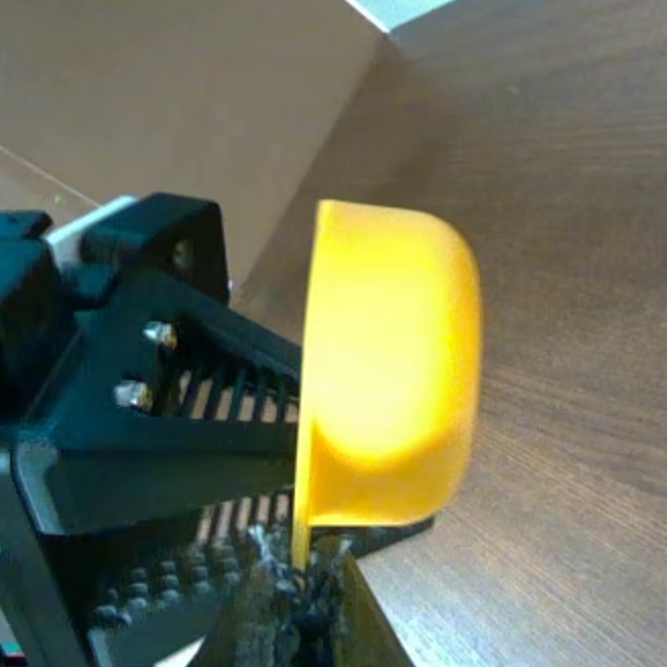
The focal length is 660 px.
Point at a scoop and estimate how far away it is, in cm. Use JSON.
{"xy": [389, 371], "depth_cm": 9.6}
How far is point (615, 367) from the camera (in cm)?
34.1
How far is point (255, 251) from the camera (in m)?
0.895
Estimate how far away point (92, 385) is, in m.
0.122
